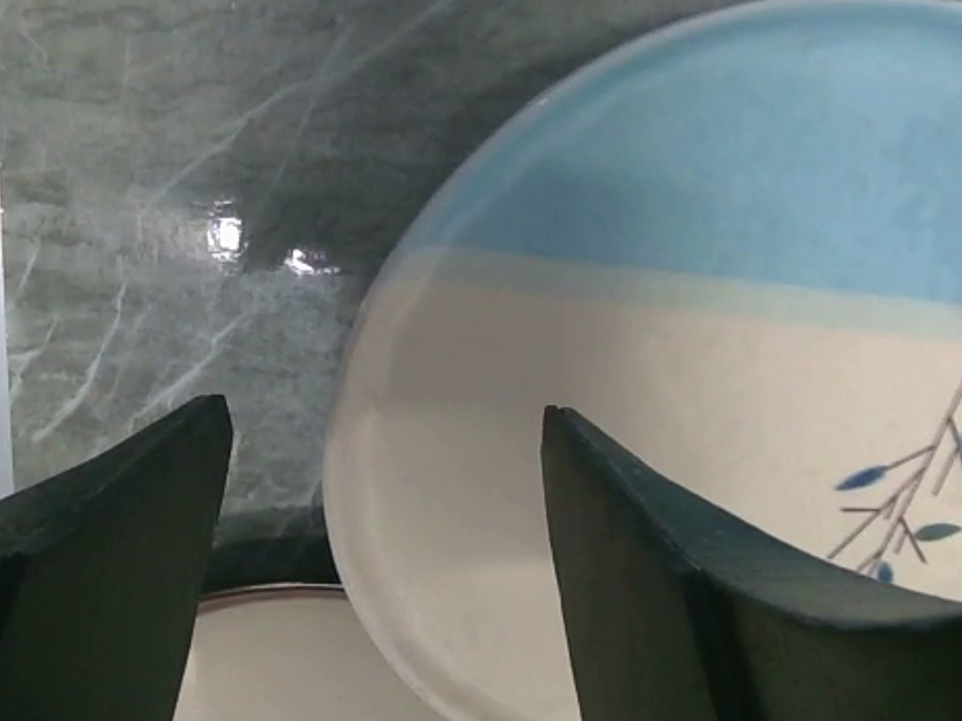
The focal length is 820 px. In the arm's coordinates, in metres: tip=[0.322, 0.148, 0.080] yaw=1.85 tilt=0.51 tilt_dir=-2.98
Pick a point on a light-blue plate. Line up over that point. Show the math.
Light-blue plate: pixel (732, 339)
Where the gripper would land: (382, 357)
Error right in the image ≈ 0.076 m
Error up in the image ≈ 0.003 m
Image right, in the arm's axes = (cos(yaw), sin(yaw)) = (cos(1.85), sin(1.85)) = (-0.276, 0.961)
Image up, in the arm's axes = (-sin(yaw), cos(yaw)) = (-0.961, -0.276)
Move = error right · image right + error up · image up = 0.076 · (-0.276, 0.961) + 0.003 · (-0.961, -0.276) = (-0.024, 0.072) m
Goal = tip + move = (0.322, 0.148) + (-0.024, 0.072) = (0.298, 0.220) m
Distance to move = √((-0.024)² + 0.072²) = 0.076 m
Lined up to begin with (within 0.02 m)? 0.076 ≥ 0.02, so no
